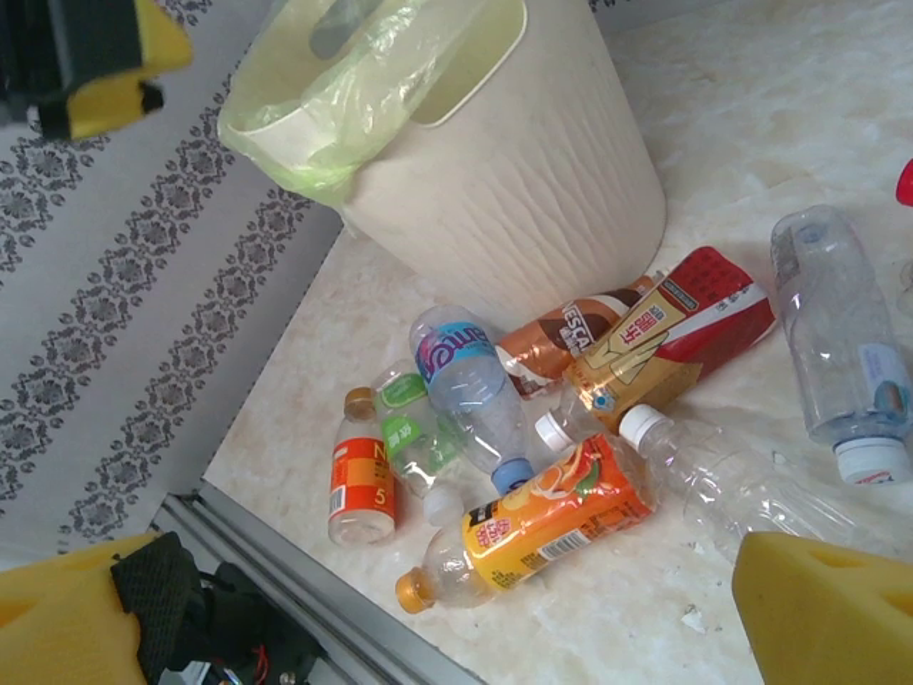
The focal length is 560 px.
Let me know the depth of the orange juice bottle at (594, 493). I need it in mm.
359mm
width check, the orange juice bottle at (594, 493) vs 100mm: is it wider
No
